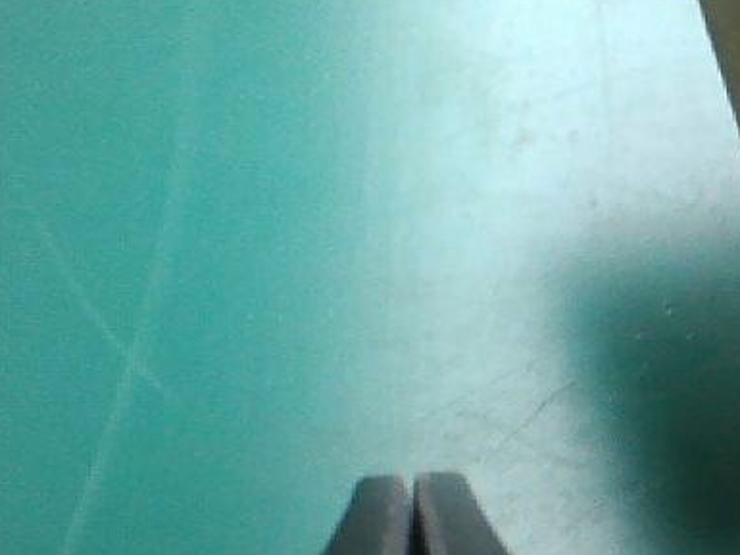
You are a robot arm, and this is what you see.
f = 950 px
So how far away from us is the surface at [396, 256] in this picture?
31.9 cm
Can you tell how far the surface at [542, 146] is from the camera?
33.3 cm
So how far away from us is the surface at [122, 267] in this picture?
31.9 cm
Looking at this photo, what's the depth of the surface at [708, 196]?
32.5 cm
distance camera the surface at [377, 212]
32.4 cm
